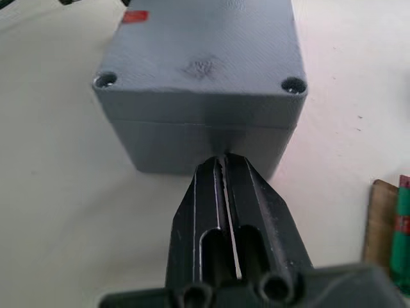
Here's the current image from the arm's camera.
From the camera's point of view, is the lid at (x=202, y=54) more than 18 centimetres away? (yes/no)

No

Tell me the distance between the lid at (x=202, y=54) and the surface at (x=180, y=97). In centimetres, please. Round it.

~2 centimetres

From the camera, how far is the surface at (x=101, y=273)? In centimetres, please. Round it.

I'd estimate 9 centimetres.

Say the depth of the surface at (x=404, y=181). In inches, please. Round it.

The surface at (x=404, y=181) sits about 4 inches away.

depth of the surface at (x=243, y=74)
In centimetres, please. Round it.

The surface at (x=243, y=74) sits about 8 centimetres away.

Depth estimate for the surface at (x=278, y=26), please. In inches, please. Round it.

Maybe 4 inches.

